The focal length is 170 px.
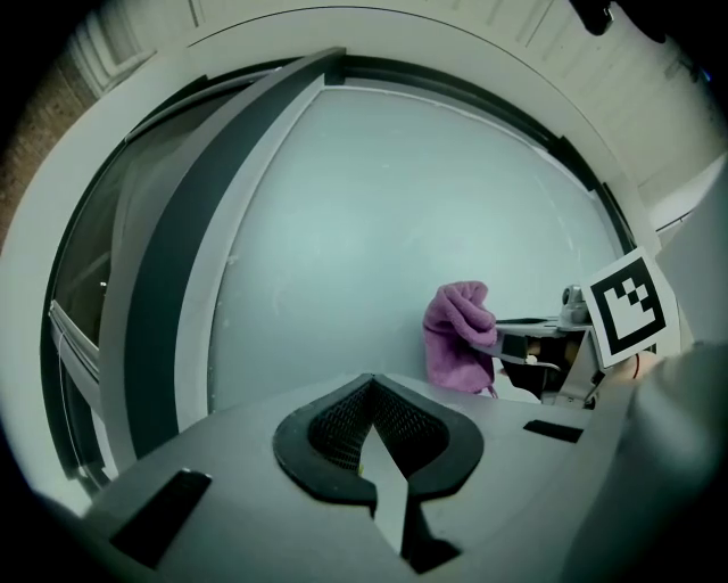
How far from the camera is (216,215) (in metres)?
0.172

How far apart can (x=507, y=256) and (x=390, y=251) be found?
0.222 metres

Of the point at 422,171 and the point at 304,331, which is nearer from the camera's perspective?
the point at 304,331

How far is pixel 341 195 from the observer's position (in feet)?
0.817

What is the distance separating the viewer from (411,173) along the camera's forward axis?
0.279 m

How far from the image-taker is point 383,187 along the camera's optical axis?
10.30 inches

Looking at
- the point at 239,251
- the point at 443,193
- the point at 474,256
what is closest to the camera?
the point at 239,251

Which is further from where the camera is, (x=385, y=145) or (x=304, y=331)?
(x=385, y=145)

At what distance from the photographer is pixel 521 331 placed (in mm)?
121

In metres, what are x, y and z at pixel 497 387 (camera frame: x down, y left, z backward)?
(0.141, -0.189, -0.195)

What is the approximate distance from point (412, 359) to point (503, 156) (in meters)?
0.636

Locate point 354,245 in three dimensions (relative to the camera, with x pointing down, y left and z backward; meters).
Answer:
(-0.062, 0.018, -0.228)

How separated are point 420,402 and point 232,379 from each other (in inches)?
8.83

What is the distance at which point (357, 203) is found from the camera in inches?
9.75

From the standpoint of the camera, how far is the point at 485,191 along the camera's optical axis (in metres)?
0.294

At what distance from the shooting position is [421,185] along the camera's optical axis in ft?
0.896

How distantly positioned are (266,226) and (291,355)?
0.186 meters
